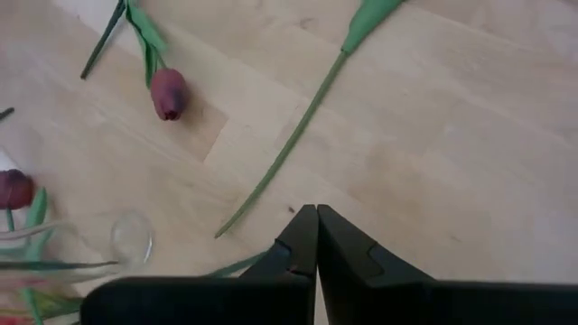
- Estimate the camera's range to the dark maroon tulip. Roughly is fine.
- Looks like 10 inches.
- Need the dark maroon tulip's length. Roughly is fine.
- It's about 2 inches long.
